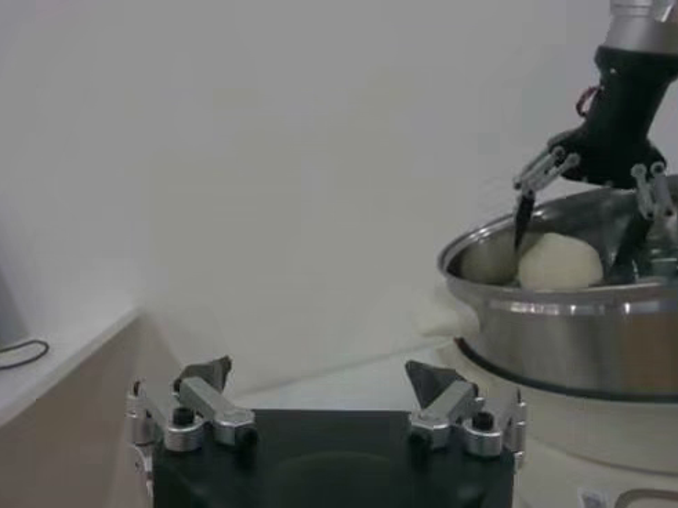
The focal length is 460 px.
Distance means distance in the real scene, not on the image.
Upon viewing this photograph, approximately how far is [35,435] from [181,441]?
0.875 m

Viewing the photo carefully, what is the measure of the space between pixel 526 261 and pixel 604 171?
115mm

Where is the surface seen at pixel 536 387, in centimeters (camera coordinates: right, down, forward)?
(13.9, 9.4, 33.1)

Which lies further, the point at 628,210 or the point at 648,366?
the point at 628,210

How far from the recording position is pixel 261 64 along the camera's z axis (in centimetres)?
67.9

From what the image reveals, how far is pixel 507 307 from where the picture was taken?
1.068ft

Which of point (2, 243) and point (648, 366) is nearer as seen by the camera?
point (648, 366)

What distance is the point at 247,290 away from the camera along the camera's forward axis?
0.745 metres

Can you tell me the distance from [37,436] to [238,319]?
45.5 centimetres

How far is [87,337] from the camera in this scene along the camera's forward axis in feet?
2.026

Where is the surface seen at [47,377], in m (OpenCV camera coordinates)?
(-0.340, 0.144, 0.500)

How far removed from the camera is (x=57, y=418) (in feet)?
2.586

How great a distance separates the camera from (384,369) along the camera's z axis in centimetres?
72.6

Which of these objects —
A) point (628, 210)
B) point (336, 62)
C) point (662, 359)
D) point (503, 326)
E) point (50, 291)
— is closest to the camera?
point (662, 359)

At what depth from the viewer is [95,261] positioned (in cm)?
73.4

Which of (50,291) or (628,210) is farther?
(50,291)

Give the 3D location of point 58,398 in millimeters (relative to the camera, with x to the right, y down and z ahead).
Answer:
(-509, 261, 779)

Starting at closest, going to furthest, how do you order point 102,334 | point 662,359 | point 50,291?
1. point 662,359
2. point 102,334
3. point 50,291

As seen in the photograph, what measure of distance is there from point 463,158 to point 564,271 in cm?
30.9

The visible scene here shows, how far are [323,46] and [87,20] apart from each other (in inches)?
14.44

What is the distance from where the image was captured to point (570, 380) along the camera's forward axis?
0.311 meters

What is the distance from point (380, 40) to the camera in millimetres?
675

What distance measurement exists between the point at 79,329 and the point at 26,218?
0.218 metres
